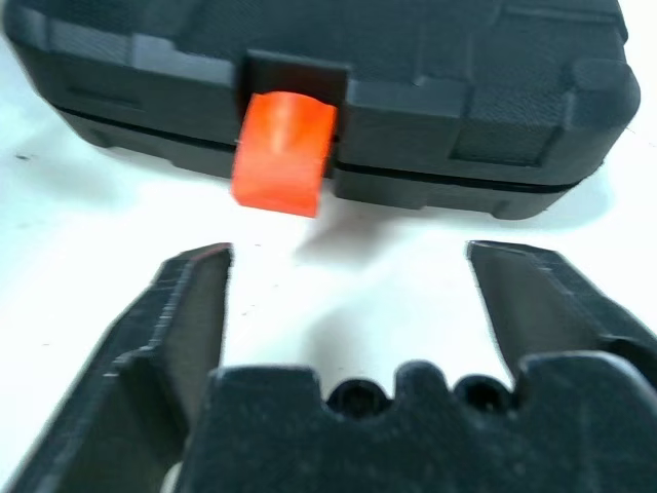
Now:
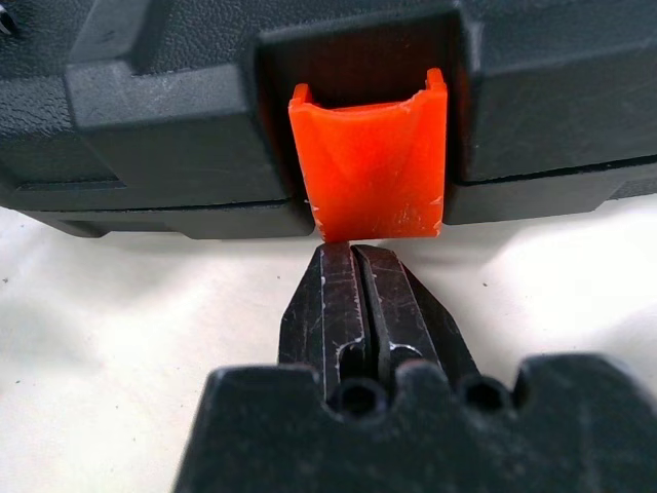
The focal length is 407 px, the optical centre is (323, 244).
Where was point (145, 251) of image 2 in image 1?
[133, 160]
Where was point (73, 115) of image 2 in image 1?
[131, 59]
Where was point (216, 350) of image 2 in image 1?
[170, 231]
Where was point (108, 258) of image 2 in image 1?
[104, 159]
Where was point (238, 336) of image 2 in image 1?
[187, 225]
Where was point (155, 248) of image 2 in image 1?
[141, 160]
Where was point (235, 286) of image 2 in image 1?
[192, 195]
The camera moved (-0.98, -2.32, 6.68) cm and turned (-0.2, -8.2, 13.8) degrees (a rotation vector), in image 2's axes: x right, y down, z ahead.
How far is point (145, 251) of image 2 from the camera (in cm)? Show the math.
Same point in image 1: (133, 160)
Lens distortion: small
With the camera's turn undone = (133, 160) rotated by (0.2, 8.2, -13.8) degrees = (186, 202)
Disparity in y = 202 - 251 = -49 px
Pixels from centre = 202 - 244 = -42 px
Depth = (focal length · move down - pixels from centre · move ahead) / disparity = (407 · (-2.32) - (-42) · 6.68) / (-49) = (-944.24 - (-280.56)) / (-49) = -663.68 / (-49) = 13.5 cm
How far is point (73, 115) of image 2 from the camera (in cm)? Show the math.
Same point in image 1: (131, 59)
Lens distortion: small
With the camera's turn undone = (131, 59) rotated by (0.2, 8.2, -13.8) degrees = (162, 110)
Disparity in x = 162 - 73 = 89 px
Pixels from centre = 162 - 323 = -161 px
Depth = (focal length · move right - pixels from centre · move ahead) / disparity = (407 · (-0.98) - (-161) · 6.68) / 89 = (-398.86 - (-1075.48)) / 89 = 676.62 / 89 = 7.6 cm
